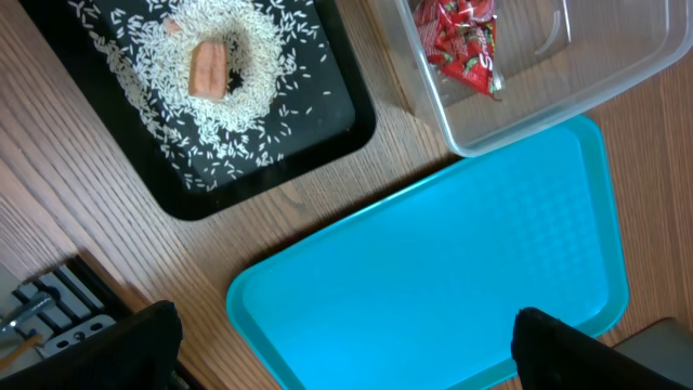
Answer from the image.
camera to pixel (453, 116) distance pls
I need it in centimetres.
32.8 cm

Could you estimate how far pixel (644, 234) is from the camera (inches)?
16.4 in

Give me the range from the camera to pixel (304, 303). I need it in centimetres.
37.3 cm

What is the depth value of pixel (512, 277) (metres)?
0.405 m

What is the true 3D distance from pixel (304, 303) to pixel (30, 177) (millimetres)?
267 mm

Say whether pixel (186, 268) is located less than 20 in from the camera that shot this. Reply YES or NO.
YES

